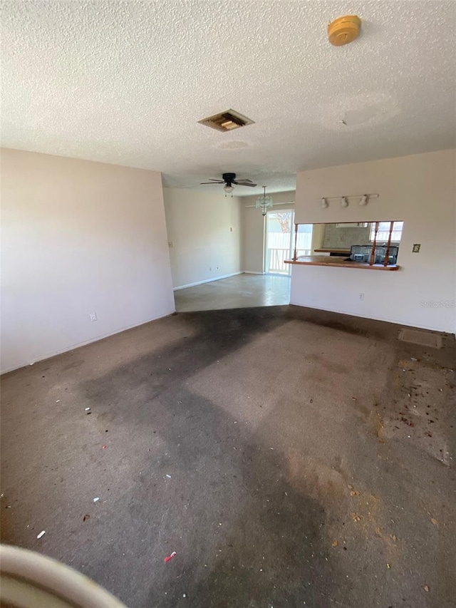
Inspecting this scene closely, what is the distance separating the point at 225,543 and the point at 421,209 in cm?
421

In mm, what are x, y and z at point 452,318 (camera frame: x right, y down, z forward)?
(3104, 197, 3391)

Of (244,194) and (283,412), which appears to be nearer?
(283,412)

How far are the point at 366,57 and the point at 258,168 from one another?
2.71 m

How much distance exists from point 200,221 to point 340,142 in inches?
172

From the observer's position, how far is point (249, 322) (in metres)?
4.05

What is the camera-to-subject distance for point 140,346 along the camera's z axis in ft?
11.0

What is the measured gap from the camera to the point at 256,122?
6.92 feet

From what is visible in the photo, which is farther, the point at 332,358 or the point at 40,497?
the point at 332,358

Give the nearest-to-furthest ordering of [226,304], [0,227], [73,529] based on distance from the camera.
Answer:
[73,529] → [0,227] → [226,304]

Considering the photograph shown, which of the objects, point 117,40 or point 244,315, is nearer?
point 117,40

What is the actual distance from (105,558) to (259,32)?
2545mm

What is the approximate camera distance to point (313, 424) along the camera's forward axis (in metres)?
1.92

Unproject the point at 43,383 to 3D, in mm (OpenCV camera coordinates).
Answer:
(-1937, 829, 2572)

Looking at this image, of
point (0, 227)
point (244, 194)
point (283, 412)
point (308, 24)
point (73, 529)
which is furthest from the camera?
point (244, 194)

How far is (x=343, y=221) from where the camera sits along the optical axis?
4008 millimetres

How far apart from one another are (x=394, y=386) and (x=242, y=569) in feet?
6.57

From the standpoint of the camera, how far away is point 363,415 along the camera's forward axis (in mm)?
2000

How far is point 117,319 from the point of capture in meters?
3.77

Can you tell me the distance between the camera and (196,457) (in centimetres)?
167

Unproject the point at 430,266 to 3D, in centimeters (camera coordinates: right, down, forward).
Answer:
(284, -52, 344)

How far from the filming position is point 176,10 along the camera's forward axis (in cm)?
100

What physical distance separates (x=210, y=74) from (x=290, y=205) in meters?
5.80
